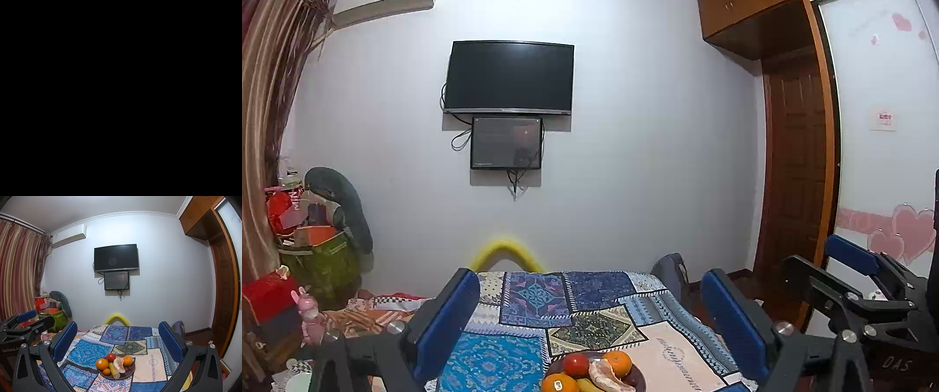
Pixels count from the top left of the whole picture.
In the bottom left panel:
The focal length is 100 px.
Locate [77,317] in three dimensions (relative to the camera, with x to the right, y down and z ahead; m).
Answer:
(-0.836, 0.443, 1.685)

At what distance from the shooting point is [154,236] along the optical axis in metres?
1.444

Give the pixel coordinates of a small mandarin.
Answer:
[106, 371]

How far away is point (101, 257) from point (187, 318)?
1.919 m

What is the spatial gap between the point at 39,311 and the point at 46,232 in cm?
179.4

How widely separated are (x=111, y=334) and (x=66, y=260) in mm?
1680

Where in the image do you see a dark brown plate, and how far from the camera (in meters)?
[130,371], 0.356 meters

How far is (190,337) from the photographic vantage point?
54.57 inches

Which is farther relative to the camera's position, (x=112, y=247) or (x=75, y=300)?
(x=75, y=300)

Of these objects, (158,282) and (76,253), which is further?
(76,253)

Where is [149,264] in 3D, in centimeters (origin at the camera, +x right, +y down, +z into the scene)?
(47.2, -48.7, 149.6)

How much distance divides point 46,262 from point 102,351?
2.325 m

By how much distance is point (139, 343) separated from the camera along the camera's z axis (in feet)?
2.156

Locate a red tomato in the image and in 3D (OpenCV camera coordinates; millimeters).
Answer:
(111, 357), at (-47, 327, 419)

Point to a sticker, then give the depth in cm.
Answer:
(99,362), 37.8 cm

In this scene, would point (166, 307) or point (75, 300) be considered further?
point (75, 300)

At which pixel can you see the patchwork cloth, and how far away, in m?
(151, 364), 0.407 m

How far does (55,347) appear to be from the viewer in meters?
0.066

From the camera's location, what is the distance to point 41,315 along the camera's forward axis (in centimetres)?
127.1

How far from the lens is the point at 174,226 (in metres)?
1.368

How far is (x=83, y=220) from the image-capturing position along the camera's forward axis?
152.7cm

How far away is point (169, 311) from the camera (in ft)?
4.926

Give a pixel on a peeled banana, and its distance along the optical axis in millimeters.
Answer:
(114, 370), 341 millimeters
